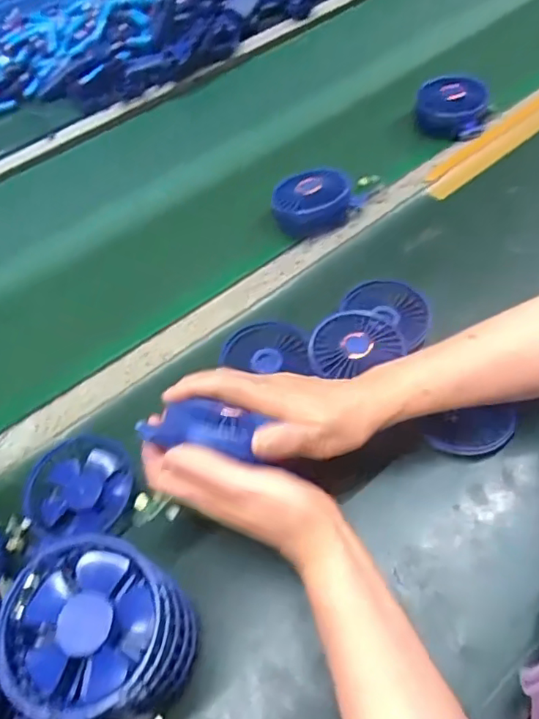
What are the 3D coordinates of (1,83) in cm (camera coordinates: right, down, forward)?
(-40.0, -41.1, 82.7)

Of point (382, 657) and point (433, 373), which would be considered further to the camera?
point (433, 373)

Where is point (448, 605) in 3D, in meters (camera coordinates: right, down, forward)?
(0.130, 0.179, 0.403)

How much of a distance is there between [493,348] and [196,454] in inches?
9.22

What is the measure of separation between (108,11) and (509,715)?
1029mm

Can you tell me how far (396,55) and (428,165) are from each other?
19.36 inches

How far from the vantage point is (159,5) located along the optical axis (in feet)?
2.838

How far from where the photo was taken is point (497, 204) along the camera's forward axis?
0.647 m

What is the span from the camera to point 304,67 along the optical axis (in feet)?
3.107

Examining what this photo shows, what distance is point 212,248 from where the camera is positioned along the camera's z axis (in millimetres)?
706

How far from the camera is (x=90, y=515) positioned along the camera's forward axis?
44.8cm

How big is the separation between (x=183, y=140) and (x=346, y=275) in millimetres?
401

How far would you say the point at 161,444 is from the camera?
0.372m

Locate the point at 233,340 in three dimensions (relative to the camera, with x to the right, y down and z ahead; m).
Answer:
(-0.035, -0.018, 0.542)

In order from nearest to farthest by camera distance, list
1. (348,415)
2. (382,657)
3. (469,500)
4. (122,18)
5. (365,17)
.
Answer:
1. (382,657)
2. (348,415)
3. (469,500)
4. (122,18)
5. (365,17)

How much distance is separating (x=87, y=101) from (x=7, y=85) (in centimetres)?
11.5

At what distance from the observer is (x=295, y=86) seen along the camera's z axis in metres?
0.943

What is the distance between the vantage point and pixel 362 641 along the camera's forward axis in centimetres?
33.9

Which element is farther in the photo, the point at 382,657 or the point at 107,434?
the point at 107,434

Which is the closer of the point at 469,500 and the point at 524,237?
the point at 469,500

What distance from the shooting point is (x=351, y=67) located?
0.988 meters

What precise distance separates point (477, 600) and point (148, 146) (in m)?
0.696

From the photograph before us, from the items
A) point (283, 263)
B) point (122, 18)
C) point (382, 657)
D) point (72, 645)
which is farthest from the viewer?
point (122, 18)
